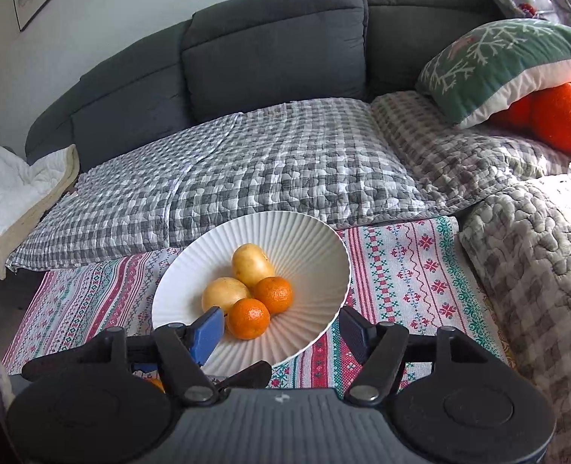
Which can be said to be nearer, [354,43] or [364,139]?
[364,139]

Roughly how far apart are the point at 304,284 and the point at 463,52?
1.416 ft

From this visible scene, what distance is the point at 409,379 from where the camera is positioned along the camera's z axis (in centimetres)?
18.0

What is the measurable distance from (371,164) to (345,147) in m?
0.074

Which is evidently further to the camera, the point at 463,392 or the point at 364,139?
the point at 364,139

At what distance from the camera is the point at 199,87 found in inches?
30.27

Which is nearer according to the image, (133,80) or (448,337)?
(448,337)

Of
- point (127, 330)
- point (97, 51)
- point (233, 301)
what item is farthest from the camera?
point (97, 51)

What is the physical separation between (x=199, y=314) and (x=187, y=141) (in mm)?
531

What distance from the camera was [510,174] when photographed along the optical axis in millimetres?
260

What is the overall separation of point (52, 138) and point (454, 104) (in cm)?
148.2

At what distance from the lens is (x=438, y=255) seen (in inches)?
10.56

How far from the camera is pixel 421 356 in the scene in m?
0.083

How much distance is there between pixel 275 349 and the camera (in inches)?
8.37

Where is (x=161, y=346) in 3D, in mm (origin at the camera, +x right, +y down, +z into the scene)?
(-39, 35, 76)

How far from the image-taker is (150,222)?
40.3 centimetres

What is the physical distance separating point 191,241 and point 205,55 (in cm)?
65.5

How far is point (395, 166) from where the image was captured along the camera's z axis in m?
0.370

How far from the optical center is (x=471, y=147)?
0.298 m

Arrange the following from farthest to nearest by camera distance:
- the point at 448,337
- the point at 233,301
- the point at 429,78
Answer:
the point at 429,78 > the point at 233,301 > the point at 448,337

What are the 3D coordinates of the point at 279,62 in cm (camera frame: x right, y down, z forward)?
(-1.4, -46.5, 66.9)

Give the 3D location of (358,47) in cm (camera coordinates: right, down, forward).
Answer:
(19.9, -50.3, 62.3)

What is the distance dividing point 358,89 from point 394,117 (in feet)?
0.683
